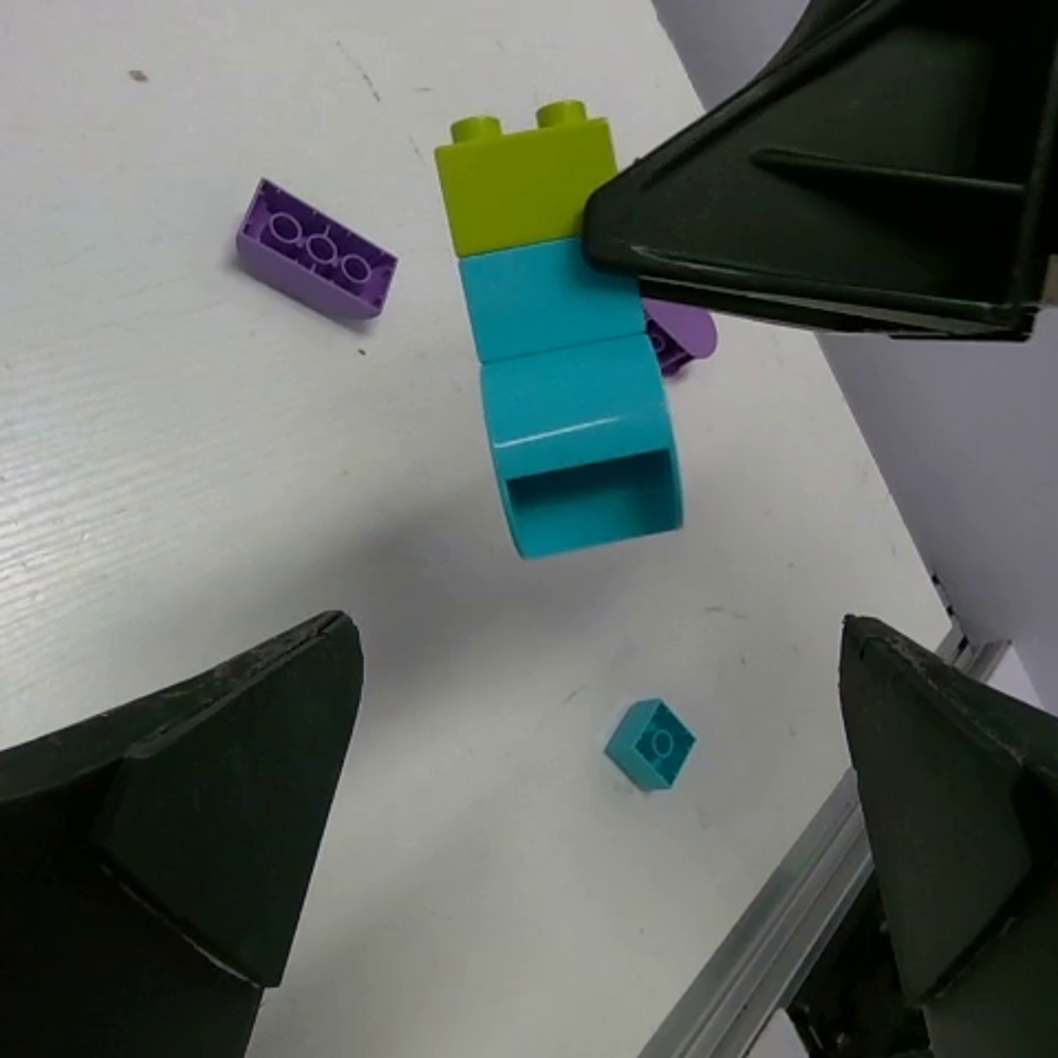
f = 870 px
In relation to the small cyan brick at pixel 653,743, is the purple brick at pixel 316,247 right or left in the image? left
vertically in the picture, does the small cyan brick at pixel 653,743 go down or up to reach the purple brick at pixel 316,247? up
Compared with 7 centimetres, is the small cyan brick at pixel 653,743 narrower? yep
